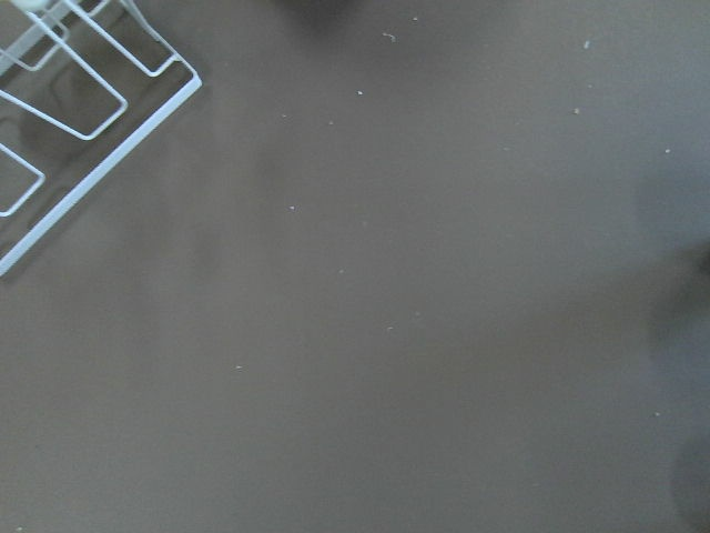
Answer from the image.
Query: How far away from the viewer does the spot at pixel (521,121) sit?
(A) 840 millimeters
(B) 425 millimeters
(C) 1660 millimeters
(D) 3282 millimeters
Result: (B)
Query: How far away from the viewer does the spot at pixel (336,87) sit?
(A) 827 millimeters
(B) 426 millimeters
Result: (B)
Query: How far away from the viewer does the spot at pixel (338,362) sit?
(A) 404 millimeters
(B) 189 millimeters
Result: (A)
Query: How far away from the viewer does the spot at pixel (14,176) sit?
(A) 212 millimeters
(B) 813 millimeters
(C) 415 millimeters
Result: (C)
